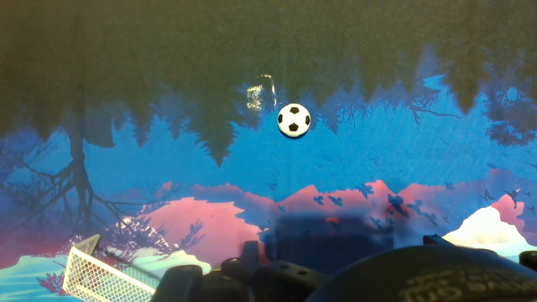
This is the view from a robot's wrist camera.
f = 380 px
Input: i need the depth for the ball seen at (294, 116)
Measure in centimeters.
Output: Roughly 39.5 centimeters.
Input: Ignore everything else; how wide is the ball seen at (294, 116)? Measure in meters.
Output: Roughly 0.034 meters.
